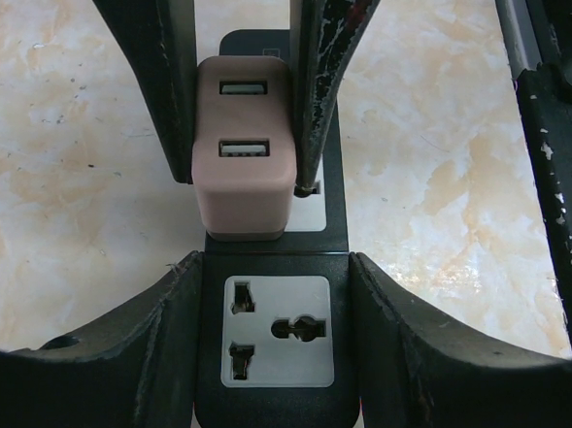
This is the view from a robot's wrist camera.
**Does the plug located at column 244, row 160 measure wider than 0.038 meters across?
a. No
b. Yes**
a

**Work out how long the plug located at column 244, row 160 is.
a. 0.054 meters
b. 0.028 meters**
a

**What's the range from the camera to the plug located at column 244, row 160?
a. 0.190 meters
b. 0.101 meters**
b

